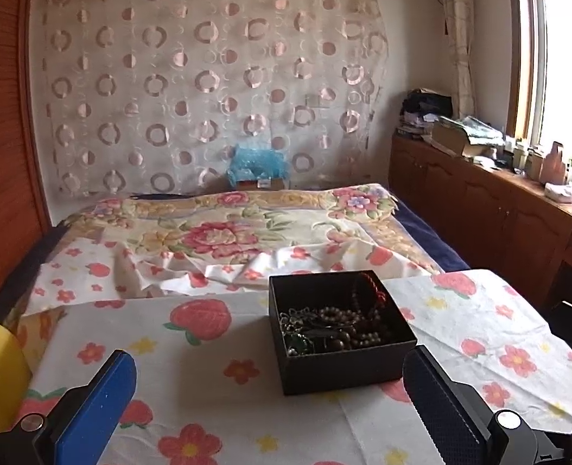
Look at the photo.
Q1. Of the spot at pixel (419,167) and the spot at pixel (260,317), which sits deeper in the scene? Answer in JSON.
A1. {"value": "spot at pixel (419,167)"}

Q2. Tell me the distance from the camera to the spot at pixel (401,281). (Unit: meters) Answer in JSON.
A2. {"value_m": 0.47}

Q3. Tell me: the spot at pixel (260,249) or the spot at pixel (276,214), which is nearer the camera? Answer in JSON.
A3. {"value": "spot at pixel (260,249)"}

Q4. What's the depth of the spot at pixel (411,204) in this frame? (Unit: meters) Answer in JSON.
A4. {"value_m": 2.16}

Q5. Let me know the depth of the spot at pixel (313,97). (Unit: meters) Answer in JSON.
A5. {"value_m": 2.05}

